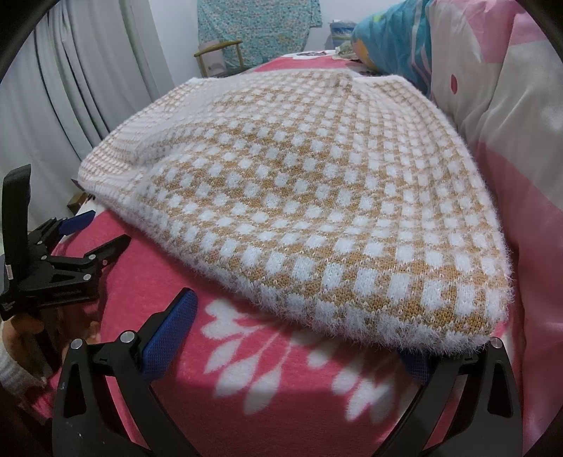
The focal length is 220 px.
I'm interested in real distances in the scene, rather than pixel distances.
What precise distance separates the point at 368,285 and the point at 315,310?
0.066 feet

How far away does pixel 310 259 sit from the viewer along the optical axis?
3.01 inches

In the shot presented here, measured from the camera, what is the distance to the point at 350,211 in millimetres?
105

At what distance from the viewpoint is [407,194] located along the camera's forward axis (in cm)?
11.1

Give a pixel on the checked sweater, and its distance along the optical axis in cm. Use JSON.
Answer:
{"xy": [299, 211], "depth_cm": 10.5}

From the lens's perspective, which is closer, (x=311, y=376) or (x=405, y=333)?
(x=405, y=333)

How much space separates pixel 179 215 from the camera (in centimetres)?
10.0

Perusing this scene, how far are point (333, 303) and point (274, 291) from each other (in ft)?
0.07

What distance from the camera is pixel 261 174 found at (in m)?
0.11

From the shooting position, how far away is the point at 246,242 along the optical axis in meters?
0.09

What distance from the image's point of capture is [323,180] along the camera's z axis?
0.368 ft

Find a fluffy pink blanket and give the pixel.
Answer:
(169, 267)

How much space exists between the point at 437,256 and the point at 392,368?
5.2 centimetres

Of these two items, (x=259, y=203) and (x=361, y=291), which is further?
(x=259, y=203)

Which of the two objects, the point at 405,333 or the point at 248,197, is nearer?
the point at 405,333

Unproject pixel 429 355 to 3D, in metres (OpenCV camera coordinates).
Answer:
(0.050, 0.041, 0.054)

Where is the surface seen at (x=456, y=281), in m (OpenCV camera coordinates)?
(0.056, 0.015, 0.053)

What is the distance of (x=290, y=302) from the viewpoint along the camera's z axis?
0.07 meters

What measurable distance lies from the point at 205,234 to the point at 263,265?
0.104ft
